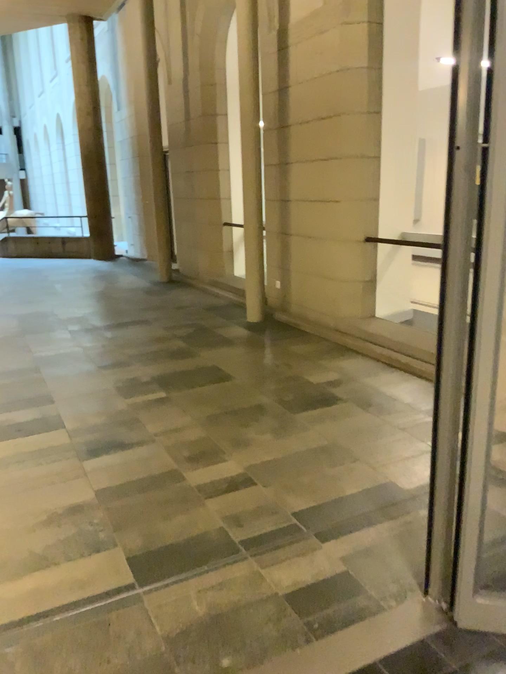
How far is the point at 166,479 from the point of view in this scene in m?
2.95

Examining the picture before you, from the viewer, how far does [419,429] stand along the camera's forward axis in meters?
3.47

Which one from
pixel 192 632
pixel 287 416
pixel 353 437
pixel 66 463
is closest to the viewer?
pixel 192 632

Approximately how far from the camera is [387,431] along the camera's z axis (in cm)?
342

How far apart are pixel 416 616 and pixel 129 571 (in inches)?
43.1

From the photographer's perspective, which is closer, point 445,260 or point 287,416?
point 445,260

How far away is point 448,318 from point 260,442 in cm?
181

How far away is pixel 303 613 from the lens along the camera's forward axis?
1.98 metres

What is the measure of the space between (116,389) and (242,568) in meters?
2.28

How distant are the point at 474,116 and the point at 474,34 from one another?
0.21 metres

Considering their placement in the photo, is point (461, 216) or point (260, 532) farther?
point (260, 532)

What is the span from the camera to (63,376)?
4.57m

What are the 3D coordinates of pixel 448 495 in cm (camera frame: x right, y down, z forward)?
(66, 56, 191)

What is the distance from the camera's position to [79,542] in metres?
2.44

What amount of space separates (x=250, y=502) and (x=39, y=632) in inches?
42.0

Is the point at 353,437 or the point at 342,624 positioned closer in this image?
the point at 342,624

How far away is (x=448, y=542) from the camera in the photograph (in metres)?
1.99

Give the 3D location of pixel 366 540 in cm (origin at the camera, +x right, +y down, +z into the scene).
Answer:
(48, 89, 239)

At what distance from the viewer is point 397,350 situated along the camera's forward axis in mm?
4719

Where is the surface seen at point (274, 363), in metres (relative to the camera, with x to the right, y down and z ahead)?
(0.18, 0.28, 4.66)

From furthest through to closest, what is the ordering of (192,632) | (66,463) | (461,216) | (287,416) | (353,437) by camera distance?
(287,416), (353,437), (66,463), (192,632), (461,216)

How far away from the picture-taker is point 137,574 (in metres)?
2.22

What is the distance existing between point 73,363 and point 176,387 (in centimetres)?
117
